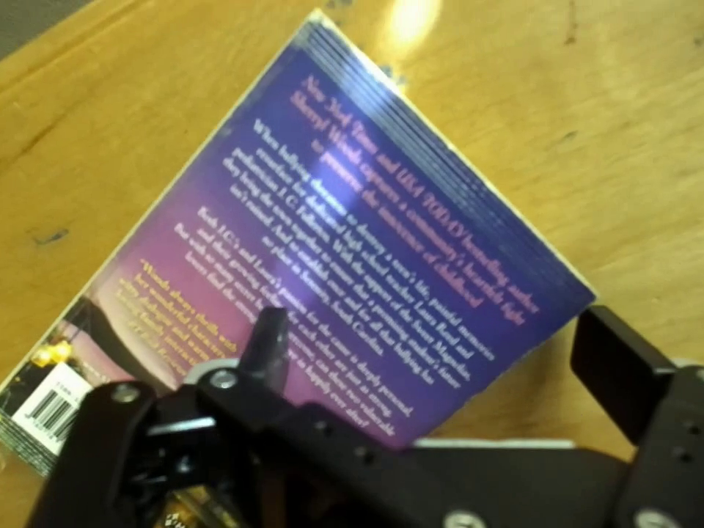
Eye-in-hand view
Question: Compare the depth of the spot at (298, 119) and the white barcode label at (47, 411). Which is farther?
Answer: The white barcode label at (47, 411) is further.

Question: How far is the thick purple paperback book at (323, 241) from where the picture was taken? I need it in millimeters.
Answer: It's 152 millimeters away.

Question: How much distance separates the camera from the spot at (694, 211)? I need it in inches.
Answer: It's about 6.4 inches away.

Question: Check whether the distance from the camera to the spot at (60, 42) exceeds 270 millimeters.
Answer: No

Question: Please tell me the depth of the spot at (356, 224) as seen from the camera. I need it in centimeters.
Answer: I'd estimate 15.0 centimeters.

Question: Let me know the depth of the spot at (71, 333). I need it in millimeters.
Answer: The camera is 163 millimeters from the spot at (71, 333).

